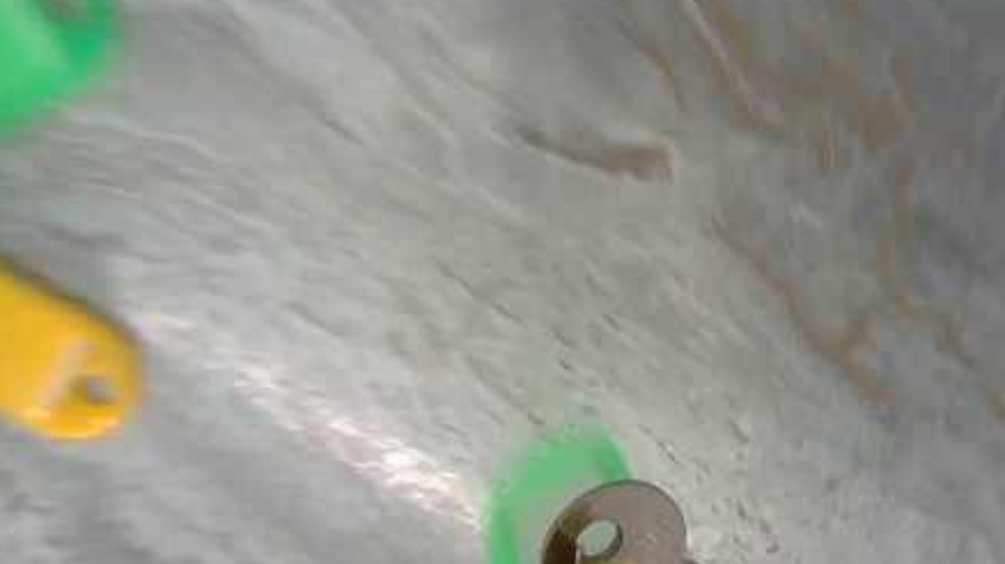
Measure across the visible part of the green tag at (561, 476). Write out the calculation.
Real span ≈ 3.0 cm
Edge pixels: (486, 554), (605, 432)
Span in pixels = √((605 - 486)² + (554 - 432)²) = 170 px
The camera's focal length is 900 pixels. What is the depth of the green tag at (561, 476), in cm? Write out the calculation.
Depth = focal length × real span / span in pixels = 900 × 3.0 / 170 = 15.9 cm
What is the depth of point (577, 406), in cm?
15.1
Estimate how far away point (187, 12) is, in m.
0.14
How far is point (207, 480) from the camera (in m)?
0.15
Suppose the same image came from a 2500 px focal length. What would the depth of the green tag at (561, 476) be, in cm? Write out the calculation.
Depth = focal length × real span / span in pixels = 2500 × 3.0 / 170 = 44.1 cm
